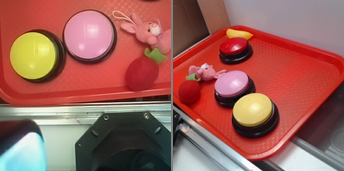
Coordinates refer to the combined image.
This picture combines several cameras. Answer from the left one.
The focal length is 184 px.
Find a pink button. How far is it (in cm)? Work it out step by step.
Location: (89, 36)
Endpoints: (62, 36), (115, 36)
Size in pixels = 115 - 62 = 53 px
Physical size: about 7.8 cm
Depth = focal length * physical size / size in pixels = 184 * 7.8 / 53 = 27.1 cm
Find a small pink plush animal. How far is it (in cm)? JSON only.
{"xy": [150, 32], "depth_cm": 27.2}
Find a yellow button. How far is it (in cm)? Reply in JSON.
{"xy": [34, 55], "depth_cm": 26.7}
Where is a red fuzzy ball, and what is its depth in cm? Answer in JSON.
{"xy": [143, 73], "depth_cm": 26.8}
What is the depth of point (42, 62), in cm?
26.9
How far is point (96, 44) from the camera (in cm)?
27.1
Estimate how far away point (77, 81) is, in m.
0.300
